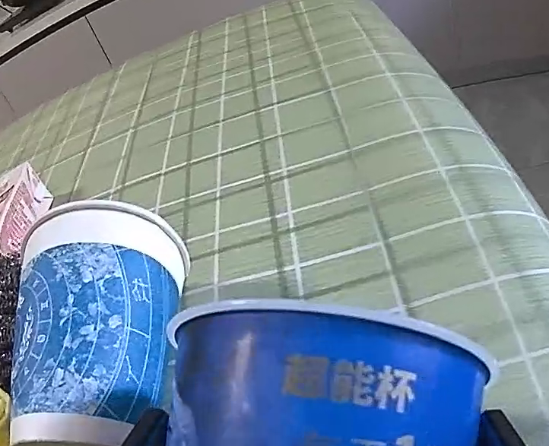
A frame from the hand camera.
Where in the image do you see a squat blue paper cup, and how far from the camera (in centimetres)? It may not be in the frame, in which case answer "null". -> (323,438), 7.4 centimeters
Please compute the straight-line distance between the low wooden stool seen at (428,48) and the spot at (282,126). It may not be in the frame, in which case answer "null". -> null
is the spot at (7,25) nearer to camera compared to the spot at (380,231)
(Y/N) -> N
